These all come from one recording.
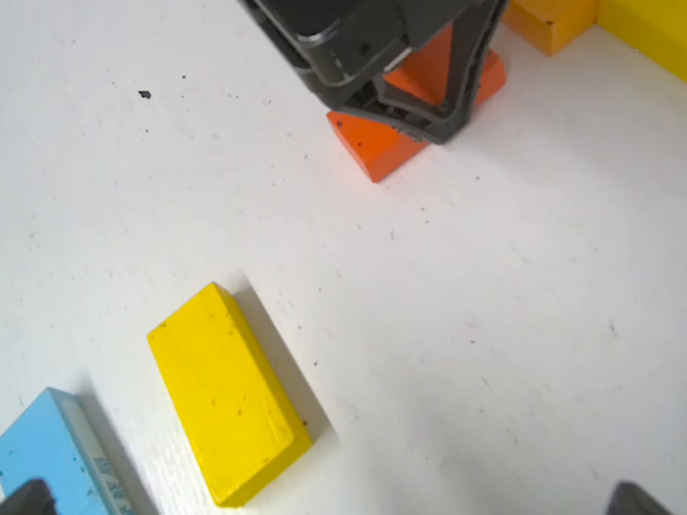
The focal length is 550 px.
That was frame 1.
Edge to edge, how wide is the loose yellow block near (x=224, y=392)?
3.3cm
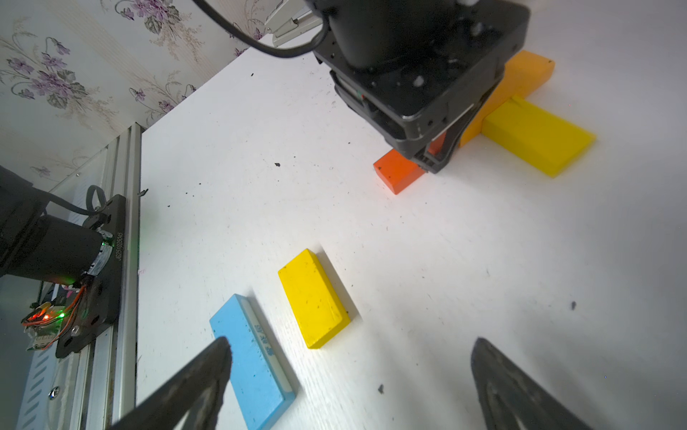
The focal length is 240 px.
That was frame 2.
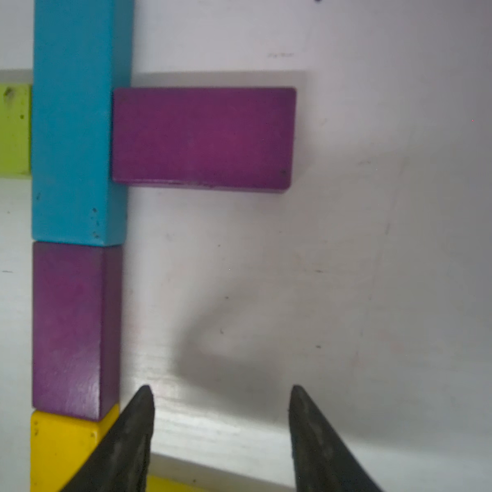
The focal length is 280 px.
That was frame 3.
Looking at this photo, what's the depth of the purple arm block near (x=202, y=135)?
8.7cm
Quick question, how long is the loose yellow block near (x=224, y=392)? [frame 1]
6.0cm
